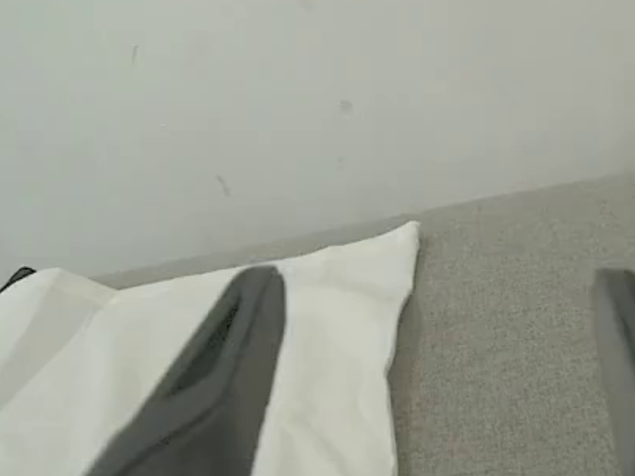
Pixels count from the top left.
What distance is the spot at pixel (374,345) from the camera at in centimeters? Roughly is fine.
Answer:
37cm
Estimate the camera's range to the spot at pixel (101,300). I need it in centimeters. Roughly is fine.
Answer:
52cm
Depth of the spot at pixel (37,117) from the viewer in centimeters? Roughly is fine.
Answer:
70cm
